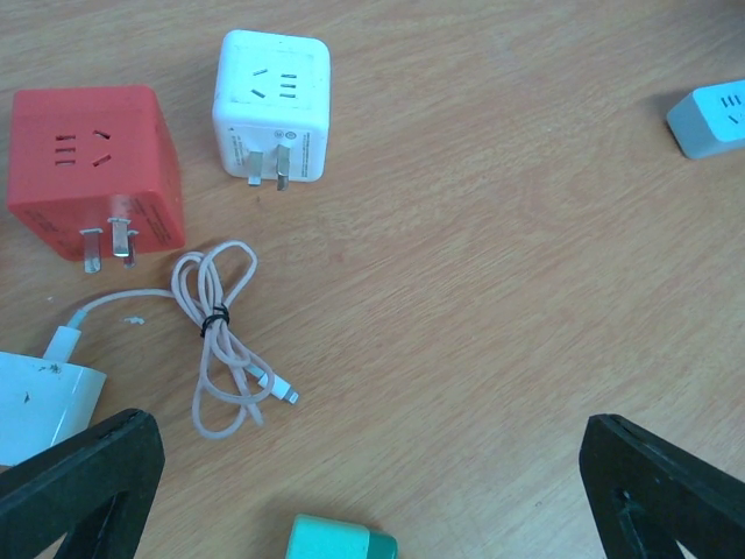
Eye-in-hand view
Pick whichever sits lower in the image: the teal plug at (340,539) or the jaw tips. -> the teal plug at (340,539)
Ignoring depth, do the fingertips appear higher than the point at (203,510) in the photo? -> yes
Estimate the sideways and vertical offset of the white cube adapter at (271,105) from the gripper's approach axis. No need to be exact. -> left by 5 centimetres, up by 5 centimetres
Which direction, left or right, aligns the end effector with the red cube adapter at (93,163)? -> left
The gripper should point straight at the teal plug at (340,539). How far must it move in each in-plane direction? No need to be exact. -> left by 1 centimetre / down by 11 centimetres
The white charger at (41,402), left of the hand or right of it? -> left
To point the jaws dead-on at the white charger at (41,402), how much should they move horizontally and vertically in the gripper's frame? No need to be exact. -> left by 13 centimetres, down by 5 centimetres
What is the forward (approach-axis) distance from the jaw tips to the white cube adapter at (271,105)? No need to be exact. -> 16 centimetres
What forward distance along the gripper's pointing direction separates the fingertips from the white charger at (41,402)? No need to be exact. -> 7 centimetres
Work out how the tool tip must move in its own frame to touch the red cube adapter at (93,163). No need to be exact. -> left by 12 centimetres, up by 3 centimetres, forward by 12 centimetres
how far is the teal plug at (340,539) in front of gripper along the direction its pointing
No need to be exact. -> 5 centimetres
